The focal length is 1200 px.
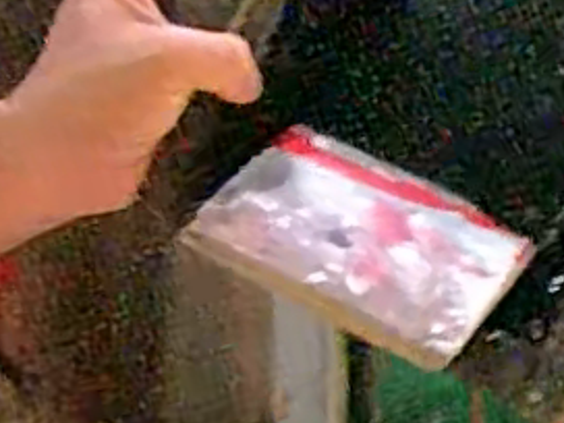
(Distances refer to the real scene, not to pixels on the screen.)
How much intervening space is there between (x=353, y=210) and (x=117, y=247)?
0.120 meters

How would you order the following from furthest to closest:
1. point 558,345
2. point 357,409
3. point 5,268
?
1. point 357,409
2. point 5,268
3. point 558,345

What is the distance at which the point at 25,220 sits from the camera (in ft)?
1.828

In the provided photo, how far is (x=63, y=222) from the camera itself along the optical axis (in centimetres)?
56.3

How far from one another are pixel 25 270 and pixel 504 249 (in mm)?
224

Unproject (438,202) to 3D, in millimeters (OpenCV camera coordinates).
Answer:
(71, -4, 541)

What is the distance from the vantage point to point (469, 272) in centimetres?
50.5

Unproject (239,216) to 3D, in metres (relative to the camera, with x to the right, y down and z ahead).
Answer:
(-0.018, 0.002, 0.519)

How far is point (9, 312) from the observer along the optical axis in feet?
1.893

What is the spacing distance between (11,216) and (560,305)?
25.1 cm

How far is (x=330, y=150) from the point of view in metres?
0.559

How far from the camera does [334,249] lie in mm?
511

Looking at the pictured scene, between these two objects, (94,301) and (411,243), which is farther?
(94,301)

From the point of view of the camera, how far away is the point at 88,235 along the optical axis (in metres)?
0.571

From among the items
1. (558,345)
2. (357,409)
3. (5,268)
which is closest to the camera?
(558,345)

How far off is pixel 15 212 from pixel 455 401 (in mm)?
270

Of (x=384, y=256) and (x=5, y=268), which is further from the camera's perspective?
(x=5, y=268)

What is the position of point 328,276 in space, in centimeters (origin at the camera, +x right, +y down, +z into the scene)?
(1.9, 2.7, 49.7)

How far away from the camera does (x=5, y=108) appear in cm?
52.8

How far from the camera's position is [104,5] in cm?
53.2

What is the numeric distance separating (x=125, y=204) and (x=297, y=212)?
0.295 feet

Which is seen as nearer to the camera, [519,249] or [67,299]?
[519,249]

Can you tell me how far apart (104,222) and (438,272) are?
0.165m
